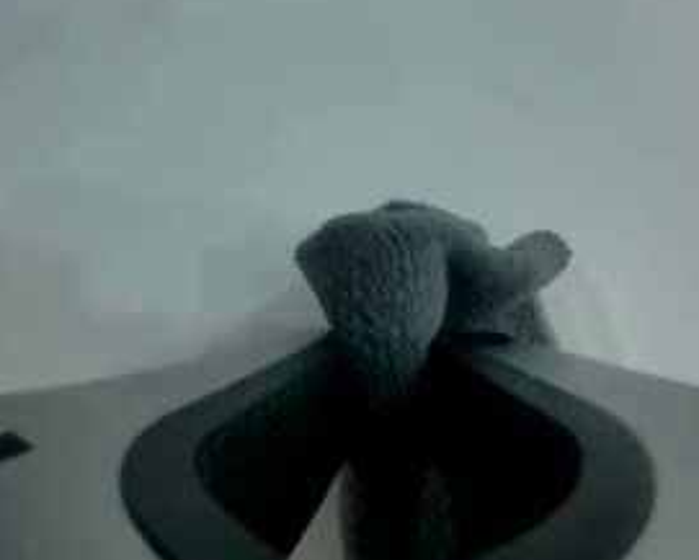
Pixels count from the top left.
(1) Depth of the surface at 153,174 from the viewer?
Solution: 16.4 cm.
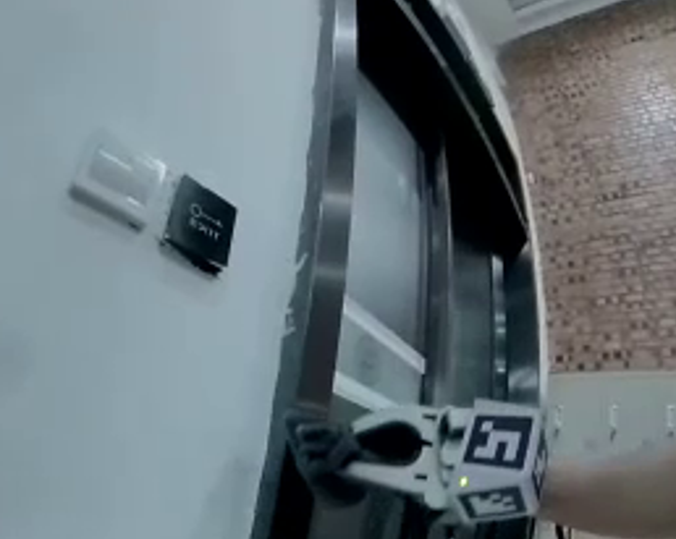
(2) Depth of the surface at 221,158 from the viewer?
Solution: 47.7 cm.
